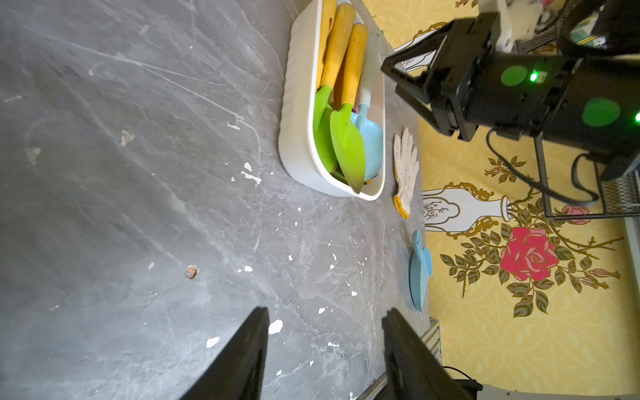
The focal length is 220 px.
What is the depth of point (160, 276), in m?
0.164
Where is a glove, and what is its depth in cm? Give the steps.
Position in the image: (405, 152)
Edge pixels: (406, 127), (406, 218)
Apparent size = 218 - 127 = 91 px
Physical size ≈ 23.2 cm
Depth = focal length * physical size / apparent size = 220 * 23.2 / 91 = 56.1 cm
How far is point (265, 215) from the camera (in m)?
0.239
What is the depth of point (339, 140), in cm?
27.6
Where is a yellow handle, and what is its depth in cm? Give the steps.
Position in the image: (354, 59)
Edge pixels: (346, 103), (360, 24)
Apparent size = sqrt((360 - 346)^2 + (103 - 24)^2) = 80 px
Physical size ≈ 9.9 cm
Depth = focal length * physical size / apparent size = 220 * 9.9 / 80 = 27.2 cm
